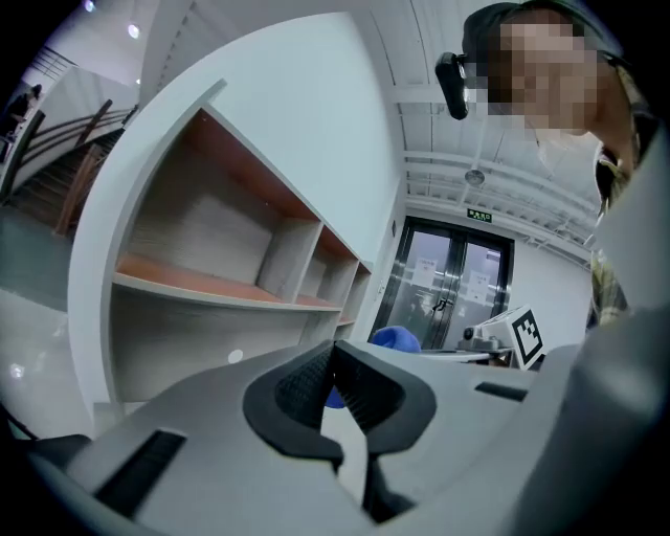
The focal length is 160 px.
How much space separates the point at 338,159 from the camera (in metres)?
0.57

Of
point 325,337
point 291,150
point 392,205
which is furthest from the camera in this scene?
point 392,205

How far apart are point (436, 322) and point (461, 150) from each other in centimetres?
222.0

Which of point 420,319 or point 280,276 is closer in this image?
point 280,276

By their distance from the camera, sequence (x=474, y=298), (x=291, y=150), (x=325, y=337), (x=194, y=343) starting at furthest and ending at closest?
(x=474, y=298) > (x=325, y=337) > (x=291, y=150) > (x=194, y=343)

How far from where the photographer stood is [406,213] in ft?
7.88

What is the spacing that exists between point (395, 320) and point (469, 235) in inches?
72.05

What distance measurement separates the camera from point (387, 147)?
3.323 ft

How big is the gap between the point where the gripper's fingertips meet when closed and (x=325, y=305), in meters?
0.41

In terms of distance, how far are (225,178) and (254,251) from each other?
0.611ft

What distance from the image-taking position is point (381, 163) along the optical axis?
968 mm

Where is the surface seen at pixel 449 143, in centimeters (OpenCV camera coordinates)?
(122.3, -128.2, 118.8)

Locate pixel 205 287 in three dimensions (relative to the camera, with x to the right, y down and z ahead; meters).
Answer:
(-0.190, 0.033, 0.197)

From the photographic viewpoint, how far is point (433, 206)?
202.8cm

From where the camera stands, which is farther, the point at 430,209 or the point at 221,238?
the point at 430,209

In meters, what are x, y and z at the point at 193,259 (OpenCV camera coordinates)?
(-0.278, -0.013, 0.253)

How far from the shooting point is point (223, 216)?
28.7 centimetres

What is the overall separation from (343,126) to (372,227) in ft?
2.21

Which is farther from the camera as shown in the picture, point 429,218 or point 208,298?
point 429,218

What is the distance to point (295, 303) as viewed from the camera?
1.226 feet

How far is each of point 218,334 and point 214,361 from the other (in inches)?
3.46

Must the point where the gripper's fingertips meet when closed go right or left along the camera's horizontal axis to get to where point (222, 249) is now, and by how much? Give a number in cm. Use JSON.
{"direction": "left", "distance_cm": 25.2}

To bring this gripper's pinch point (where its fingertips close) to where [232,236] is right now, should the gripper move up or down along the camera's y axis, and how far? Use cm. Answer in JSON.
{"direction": "up", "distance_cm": 12.0}

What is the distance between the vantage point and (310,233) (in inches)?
14.25

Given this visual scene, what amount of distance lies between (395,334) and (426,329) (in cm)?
239.8

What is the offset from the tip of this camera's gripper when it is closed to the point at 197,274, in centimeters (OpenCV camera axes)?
(-25.7, -3.6, 12.7)

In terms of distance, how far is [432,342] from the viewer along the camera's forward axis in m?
1.92
